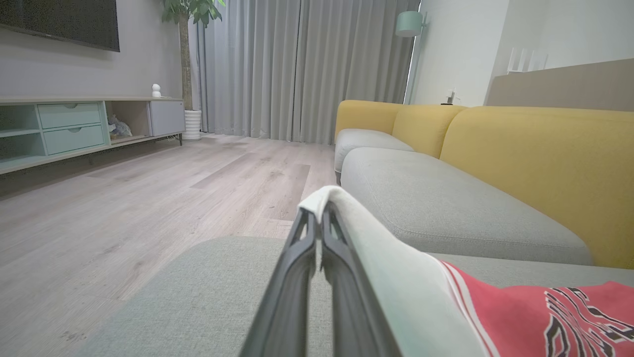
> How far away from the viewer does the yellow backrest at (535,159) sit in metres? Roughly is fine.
0.8 meters
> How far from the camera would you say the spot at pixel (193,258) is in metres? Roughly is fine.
0.4 meters
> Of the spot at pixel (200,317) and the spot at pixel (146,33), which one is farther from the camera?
the spot at pixel (146,33)
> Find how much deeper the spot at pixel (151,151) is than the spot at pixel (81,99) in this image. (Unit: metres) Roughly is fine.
0.9 meters
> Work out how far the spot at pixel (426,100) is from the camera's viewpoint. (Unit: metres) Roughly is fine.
2.6 meters
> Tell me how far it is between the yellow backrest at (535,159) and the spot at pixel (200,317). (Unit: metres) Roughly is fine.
1.1 meters
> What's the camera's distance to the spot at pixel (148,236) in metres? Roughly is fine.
1.0 meters
